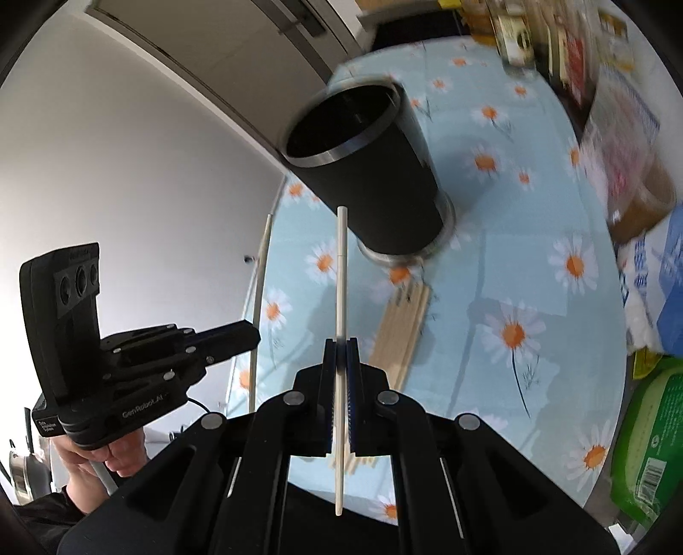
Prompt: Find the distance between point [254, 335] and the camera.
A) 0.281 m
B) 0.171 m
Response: B

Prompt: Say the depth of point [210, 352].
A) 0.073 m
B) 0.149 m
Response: B

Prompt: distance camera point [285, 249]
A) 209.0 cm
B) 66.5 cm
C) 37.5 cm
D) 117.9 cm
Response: C

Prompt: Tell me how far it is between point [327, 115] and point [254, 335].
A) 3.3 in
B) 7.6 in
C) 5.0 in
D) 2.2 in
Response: B

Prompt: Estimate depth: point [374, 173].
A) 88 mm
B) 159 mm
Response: B

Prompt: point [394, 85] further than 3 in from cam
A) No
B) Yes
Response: B

